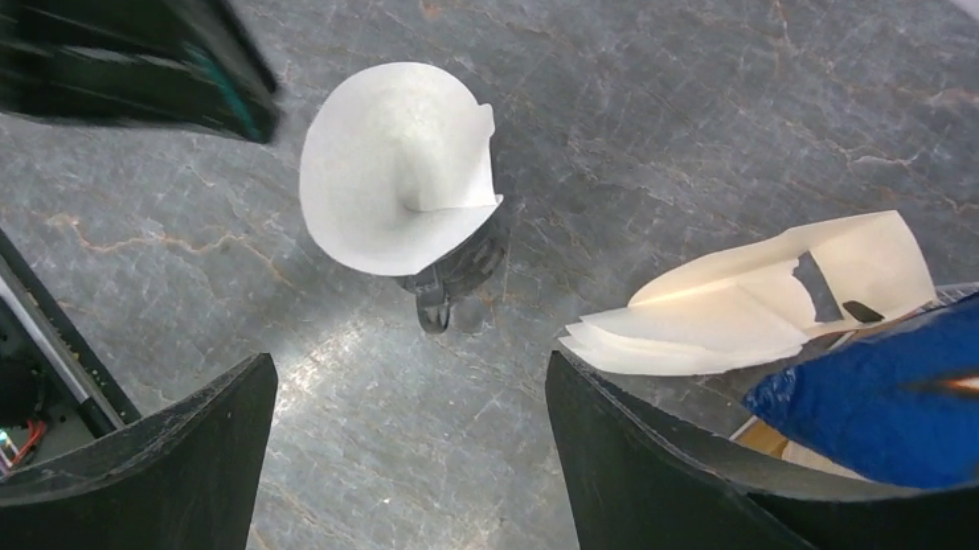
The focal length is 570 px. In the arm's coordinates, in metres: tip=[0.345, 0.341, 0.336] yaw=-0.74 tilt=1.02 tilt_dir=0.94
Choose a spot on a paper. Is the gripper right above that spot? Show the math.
Paper: pixel (397, 197)
Going straight down, the gripper lands at: (480, 368)
Gap right in the picture ~ -0.043 m
Gap up in the picture ~ 0.108 m
Picture right, in the arm's axes = (cos(yaw), sin(yaw)) = (cos(-0.74), sin(-0.74)) = (0.738, -0.674)
Picture up, in the arm's axes = (-sin(yaw), cos(yaw)) = (0.674, 0.738)
Move = gap right * picture right + gap up * picture up = -0.043 * (0.738, -0.674) + 0.108 * (0.674, 0.738) = (0.041, 0.109) m
New position = tip + move = (0.345, 0.341) + (0.041, 0.109) = (0.386, 0.450) m
Distance to move = sqrt(0.041**2 + 0.109**2) = 0.116 m
Lined up (within 0.02 m)? 0.116 >= 0.02, so no
